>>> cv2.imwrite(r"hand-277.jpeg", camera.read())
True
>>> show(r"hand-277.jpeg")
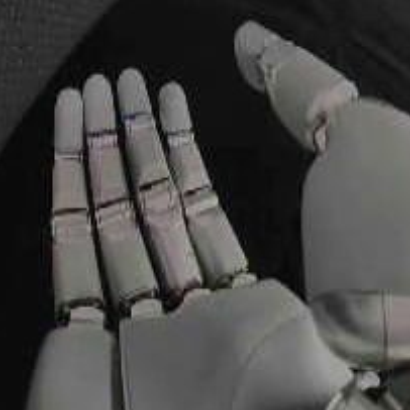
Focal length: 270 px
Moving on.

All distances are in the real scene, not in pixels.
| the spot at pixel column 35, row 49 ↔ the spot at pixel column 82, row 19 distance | 0.063 m |
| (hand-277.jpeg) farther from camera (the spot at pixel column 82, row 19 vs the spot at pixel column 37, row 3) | the spot at pixel column 82, row 19 |
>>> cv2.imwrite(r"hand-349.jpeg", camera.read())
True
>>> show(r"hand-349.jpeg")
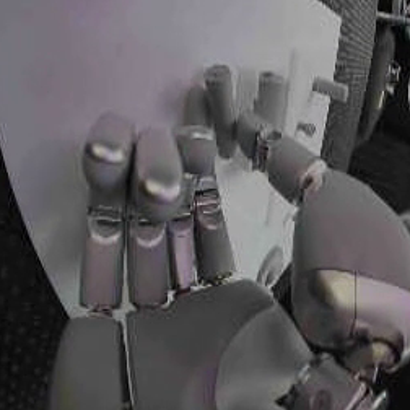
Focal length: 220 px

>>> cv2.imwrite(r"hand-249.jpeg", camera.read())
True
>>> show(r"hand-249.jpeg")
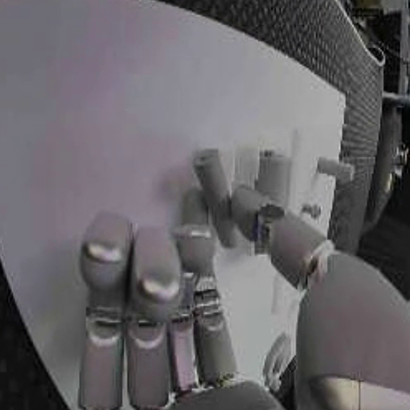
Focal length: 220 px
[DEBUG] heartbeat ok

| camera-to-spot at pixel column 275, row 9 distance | 0.159 m |
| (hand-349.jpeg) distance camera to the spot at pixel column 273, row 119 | 0.145 m |
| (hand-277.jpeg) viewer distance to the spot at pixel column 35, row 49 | 0.204 m |
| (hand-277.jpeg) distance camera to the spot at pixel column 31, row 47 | 0.198 m |
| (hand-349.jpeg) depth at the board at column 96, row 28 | 0.079 m |
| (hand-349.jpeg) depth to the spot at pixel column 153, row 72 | 0.107 m |
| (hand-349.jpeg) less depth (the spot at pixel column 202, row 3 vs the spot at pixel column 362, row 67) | the spot at pixel column 202, row 3 |
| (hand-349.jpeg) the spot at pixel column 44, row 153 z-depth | 0.087 m |
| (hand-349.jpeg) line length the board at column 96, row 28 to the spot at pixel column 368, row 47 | 0.643 m |
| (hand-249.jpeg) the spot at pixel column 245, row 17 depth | 0.142 m |
